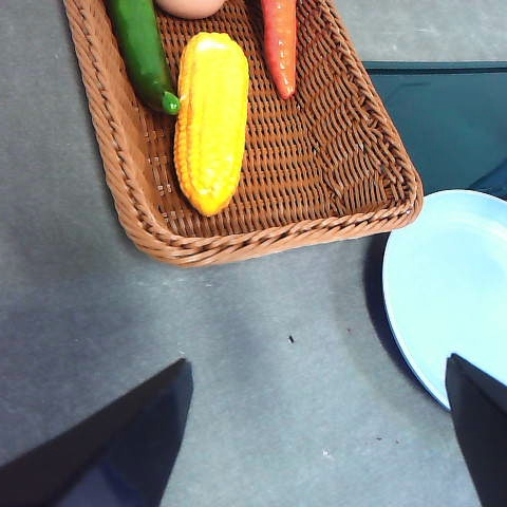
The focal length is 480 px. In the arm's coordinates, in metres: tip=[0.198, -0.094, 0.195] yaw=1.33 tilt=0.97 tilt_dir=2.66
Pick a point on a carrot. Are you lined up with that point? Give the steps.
Carrot: pixel (279, 43)
Where the gripper would land if lowered straight down: (217, 475)
Gap right in the picture ≈ 0.006 m
Gap up in the picture ≈ 0.306 m
Picture right, in the arm's axes = (cos(yaw), sin(yaw)) = (cos(1.33), sin(1.33)) = (0.238, 0.971)
Picture up, in the arm's axes = (-sin(yaw), cos(yaw)) = (-0.971, 0.238)
Move = gap right · picture right + gap up · picture up = 0.006 · (0.238, 0.971) + 0.306 · (-0.971, 0.238) = (-0.296, 0.079) m
New position = tip + move = (0.198, -0.094) + (-0.296, 0.079) = (-0.098, -0.015) m
Distance to move = √((-0.296)² + 0.079²) = 0.306 m
Lined up (within 0.02 m)? 0.306 ≥ 0.02, so no
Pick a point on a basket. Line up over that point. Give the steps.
Basket: pixel (323, 170)
Where the gripper would land if lowered straight down: (217, 475)
Gap right in the picture ≈ 0.055 m
Gap up in the picture ≈ 0.219 m
Picture right, in the arm's axes = (cos(yaw), sin(yaw)) = (cos(1.33), sin(1.33)) = (0.238, 0.971)
Picture up, in the arm's axes = (-sin(yaw), cos(yaw)) = (-0.971, 0.238)
Move = gap right · picture right + gap up · picture up = 0.055 · (0.238, 0.971) + 0.219 · (-0.971, 0.238) = (-0.200, 0.106) m
New position = tip + move = (0.198, -0.094) + (-0.200, 0.106) = (-0.002, 0.012) m
Distance to move = √((-0.200)² + 0.106²) = 0.226 m
Lined up before the move (within 0.02 m)? 0.226 ≥ 0.02, so no
